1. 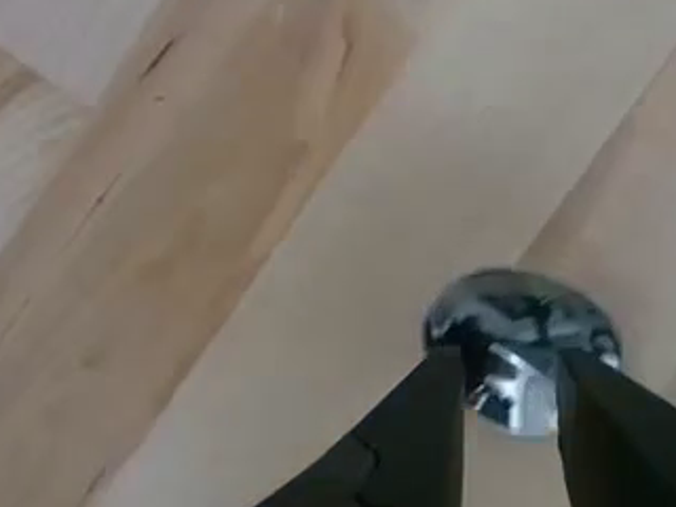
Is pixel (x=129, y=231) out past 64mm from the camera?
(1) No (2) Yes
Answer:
(2) Yes
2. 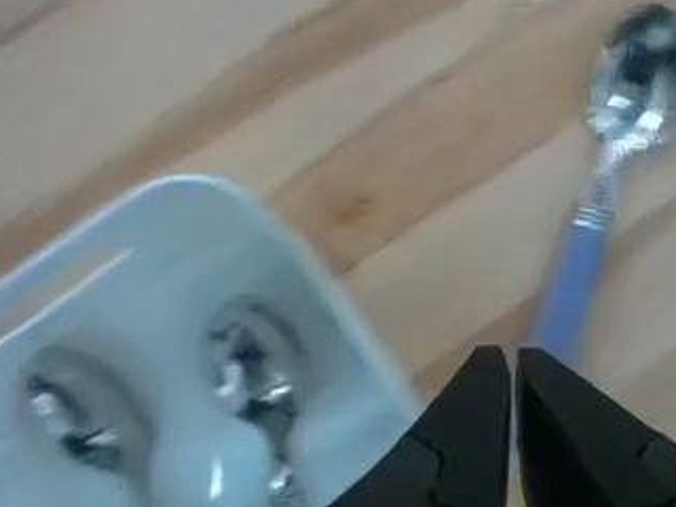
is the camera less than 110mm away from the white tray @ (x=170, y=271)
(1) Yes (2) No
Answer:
(2) No
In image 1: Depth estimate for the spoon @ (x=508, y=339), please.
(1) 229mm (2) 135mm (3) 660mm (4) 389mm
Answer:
(2) 135mm
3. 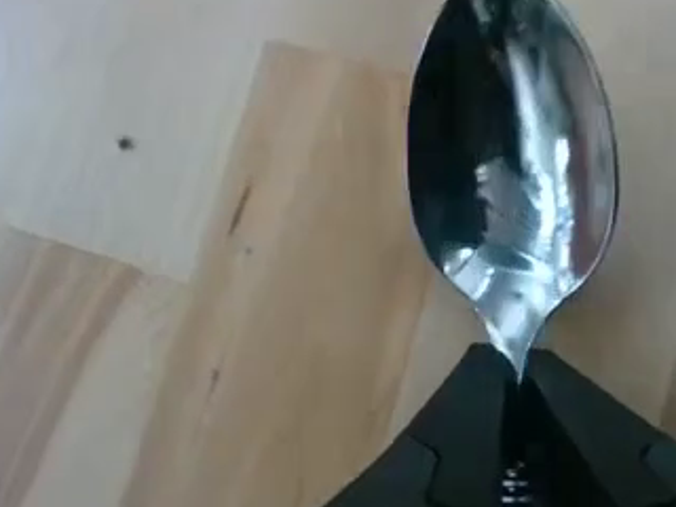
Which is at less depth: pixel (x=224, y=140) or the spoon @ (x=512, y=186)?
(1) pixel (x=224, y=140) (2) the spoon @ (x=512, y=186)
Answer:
(2) the spoon @ (x=512, y=186)
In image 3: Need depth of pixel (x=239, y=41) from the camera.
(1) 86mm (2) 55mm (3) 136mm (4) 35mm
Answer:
(3) 136mm
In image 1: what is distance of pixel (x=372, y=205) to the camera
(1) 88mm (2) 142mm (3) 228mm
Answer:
(2) 142mm
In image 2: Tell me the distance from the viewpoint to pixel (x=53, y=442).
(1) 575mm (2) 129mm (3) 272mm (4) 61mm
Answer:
(3) 272mm
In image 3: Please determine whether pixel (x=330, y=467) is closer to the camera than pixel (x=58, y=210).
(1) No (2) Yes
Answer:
(2) Yes
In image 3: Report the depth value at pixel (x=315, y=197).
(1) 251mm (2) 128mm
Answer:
(2) 128mm
